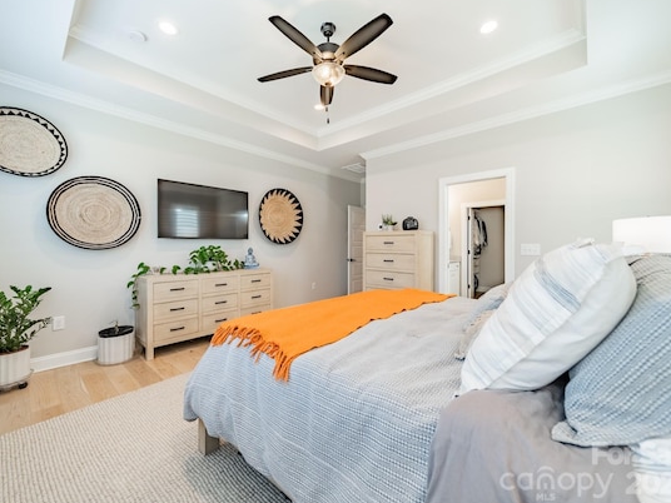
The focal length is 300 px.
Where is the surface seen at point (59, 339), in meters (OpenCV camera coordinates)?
(-2.56, 0.82, 2.63)

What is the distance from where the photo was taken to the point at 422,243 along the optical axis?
3.69m

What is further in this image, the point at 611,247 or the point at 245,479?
the point at 245,479

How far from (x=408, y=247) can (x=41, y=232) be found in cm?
373

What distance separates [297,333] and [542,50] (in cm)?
295

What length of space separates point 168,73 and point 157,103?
0.31 metres

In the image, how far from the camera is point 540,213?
313 centimetres

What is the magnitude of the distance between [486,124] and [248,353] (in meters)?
3.44

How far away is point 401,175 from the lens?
4129 millimetres

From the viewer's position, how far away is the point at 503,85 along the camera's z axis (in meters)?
2.74

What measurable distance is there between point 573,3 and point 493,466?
2.75 meters

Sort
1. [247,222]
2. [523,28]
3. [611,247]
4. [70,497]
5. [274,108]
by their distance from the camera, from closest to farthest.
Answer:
1. [611,247]
2. [70,497]
3. [523,28]
4. [274,108]
5. [247,222]

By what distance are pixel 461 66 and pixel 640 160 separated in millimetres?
1712

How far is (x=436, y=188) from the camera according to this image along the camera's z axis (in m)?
3.83

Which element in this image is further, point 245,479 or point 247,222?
point 247,222

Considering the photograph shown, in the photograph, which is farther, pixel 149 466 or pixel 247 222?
pixel 247 222

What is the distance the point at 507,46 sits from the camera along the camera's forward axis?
248 centimetres

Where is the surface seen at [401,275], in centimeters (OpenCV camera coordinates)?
(80, 30, 378)

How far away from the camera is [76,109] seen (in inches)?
106

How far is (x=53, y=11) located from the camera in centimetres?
173

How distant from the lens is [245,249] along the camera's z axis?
4.13 m

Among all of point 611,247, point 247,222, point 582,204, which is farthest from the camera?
point 247,222

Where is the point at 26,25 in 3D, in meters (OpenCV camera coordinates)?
(-2.02, -1.48, 1.83)
